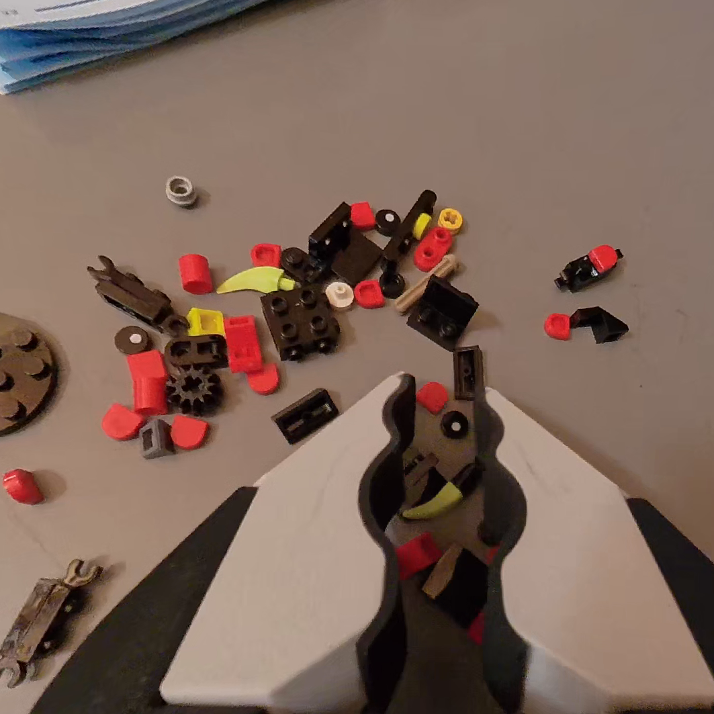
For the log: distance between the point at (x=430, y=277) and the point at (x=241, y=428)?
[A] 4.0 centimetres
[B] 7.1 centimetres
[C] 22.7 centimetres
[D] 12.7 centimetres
[B] 7.1 centimetres

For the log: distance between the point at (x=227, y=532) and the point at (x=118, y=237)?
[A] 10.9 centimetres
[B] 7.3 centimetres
[A] 10.9 centimetres

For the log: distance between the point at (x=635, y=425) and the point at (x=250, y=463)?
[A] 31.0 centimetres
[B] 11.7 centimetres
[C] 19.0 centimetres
[B] 11.7 centimetres

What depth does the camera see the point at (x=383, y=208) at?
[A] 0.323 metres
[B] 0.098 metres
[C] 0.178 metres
[C] 0.178 metres

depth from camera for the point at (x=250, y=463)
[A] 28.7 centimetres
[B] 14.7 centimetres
[B] 14.7 centimetres

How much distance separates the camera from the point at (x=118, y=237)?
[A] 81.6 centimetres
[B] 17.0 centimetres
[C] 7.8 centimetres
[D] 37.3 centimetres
[B] 17.0 centimetres

